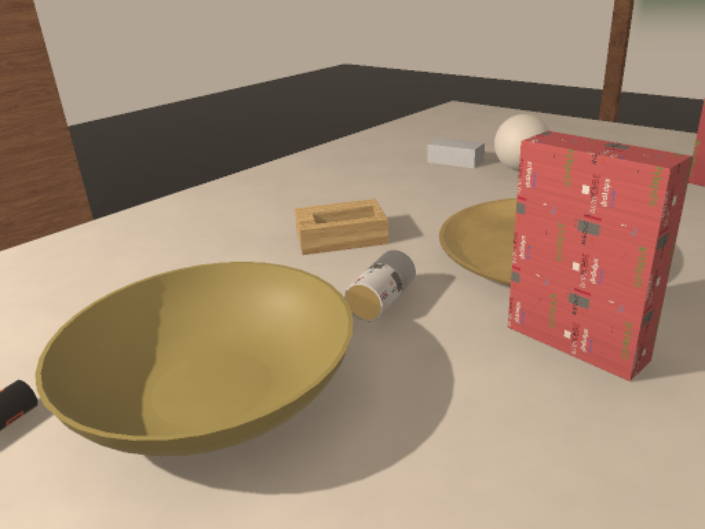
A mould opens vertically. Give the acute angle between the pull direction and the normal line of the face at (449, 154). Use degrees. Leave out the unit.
89
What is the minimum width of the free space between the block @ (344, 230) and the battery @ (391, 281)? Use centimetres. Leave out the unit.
7.1
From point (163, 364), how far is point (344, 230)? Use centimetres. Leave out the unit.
21.8
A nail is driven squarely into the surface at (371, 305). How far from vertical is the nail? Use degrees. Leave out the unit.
90
